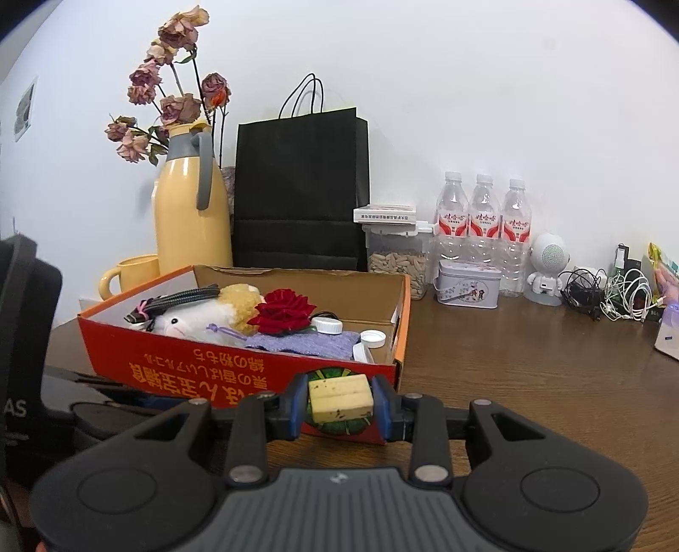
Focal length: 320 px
How far away from the viewer does the black paper bag at <301, 186> sit? Reply in plain English.
Answer: Approximately 537mm.
The tin at <466, 289> or the pale yellow block at <340, 398>, farther from camera? Reply in plain English.
Answer: The more distant is the tin.
What distance separates the red cardboard box at <178, 361> from the camera? Reply in plain English.
Answer: Around 224mm.
Compute the depth of point <150, 78> in camera coordinates. Reply in plain English.
Answer: Somewhere near 400mm.
What's the camera depth reading for the yellow thermos at <190, 212>? Reply in plain English.
Answer: The yellow thermos at <190, 212> sits about 453mm away.
what is distance of the yellow mug at <132, 274> to the camera
Reply in plain English.
Answer: The depth is 484mm.
how far the black paper bag at <301, 186> from the red cardboard box at <178, 361>
Reply in plain English.
Answer: Around 411mm, point to point.
Is point <489, 63> further back in the scene than the wooden table at <531, 374>? (yes/no)
Answer: Yes.
